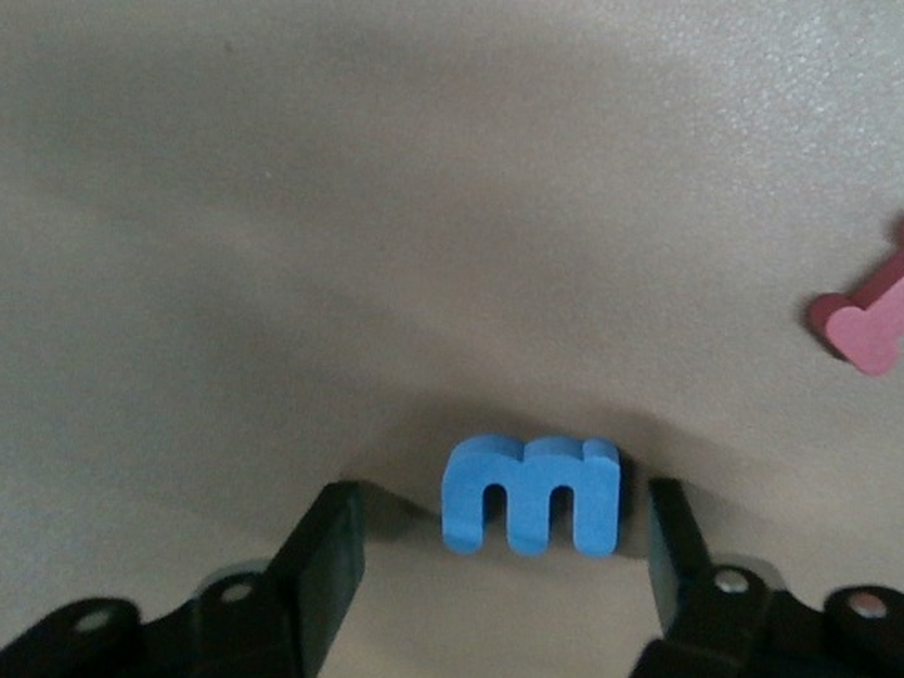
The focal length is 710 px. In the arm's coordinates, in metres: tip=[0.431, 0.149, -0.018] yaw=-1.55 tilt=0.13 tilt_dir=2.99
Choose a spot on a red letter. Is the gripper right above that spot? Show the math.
Red letter: pixel (899, 293)
Spot straight below the gripper: (503, 508)
Gap right in the image: about 0.077 m
Gap up in the image: about 0.057 m
Image right, in the arm's axes = (cos(yaw), sin(yaw)) = (cos(-1.55), sin(-1.55)) = (0.021, -1.000)
Image up, in the arm's axes = (-sin(yaw), cos(yaw)) = (1.000, 0.021)
Move = gap right * image right + gap up * image up = 0.077 * (0.021, -1.000) + 0.057 * (1.000, 0.021) = (0.059, -0.076) m
Target = tip + move = (0.431, 0.149) + (0.059, -0.076) = (0.490, 0.073) m
Length of the move = sqrt(0.059^2 + (-0.076)^2) = 0.096 m
Lined up (within 0.02 m)? 0.096 >= 0.02, so no
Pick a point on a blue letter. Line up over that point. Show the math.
Blue letter: pixel (530, 494)
Spot straight below the gripper: (503, 508)
Gap right in the image: about 0.007 m
Gap up in the image: about 0.016 m
Image right, in the arm's axes = (cos(yaw), sin(yaw)) = (cos(-1.55), sin(-1.55)) = (0.021, -1.000)
Image up, in the arm's axes = (-sin(yaw), cos(yaw)) = (1.000, 0.021)
Move = gap right * image right + gap up * image up = 0.007 * (0.021, -1.000) + 0.016 * (1.000, 0.021) = (0.016, -0.007) m
Target = tip + move = (0.431, 0.149) + (0.016, -0.007) = (0.447, 0.142) m
Length of the move = sqrt(0.016^2 + (-0.007)^2) = 0.017 m
Lined up before the move (within 0.02 m)? 0.017 < 0.02, so yes
